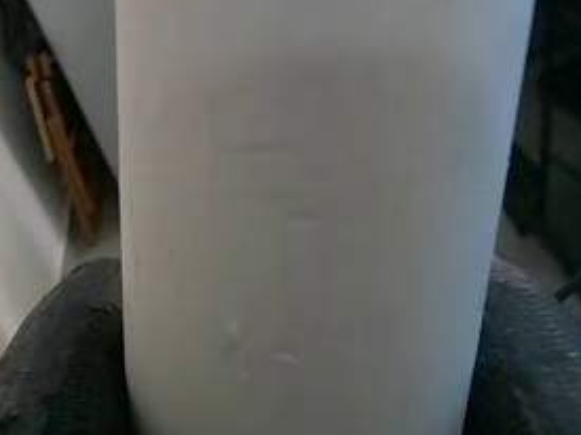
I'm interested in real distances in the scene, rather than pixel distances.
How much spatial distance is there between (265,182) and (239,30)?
0.01m

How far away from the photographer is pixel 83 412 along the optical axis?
6.8 cm

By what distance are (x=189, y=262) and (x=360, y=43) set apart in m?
0.02

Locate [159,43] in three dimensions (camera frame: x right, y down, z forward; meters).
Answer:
(-0.009, -0.012, 0.060)

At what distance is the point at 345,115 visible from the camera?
5.8cm

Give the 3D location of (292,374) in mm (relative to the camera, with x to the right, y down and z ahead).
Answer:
(0, 11, 63)

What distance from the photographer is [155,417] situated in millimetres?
70

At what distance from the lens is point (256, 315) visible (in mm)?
62

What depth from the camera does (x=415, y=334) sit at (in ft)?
0.21

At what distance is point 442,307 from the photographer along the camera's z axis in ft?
0.21

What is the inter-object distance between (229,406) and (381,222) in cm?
1.8

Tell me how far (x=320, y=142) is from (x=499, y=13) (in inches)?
0.60

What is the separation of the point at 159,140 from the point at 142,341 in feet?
0.06

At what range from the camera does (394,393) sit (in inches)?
2.56

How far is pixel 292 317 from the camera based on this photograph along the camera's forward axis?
0.06 meters

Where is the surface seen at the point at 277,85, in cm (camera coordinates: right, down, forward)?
(-0.1, -0.9, 5.7)

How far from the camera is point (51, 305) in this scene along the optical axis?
0.08 metres
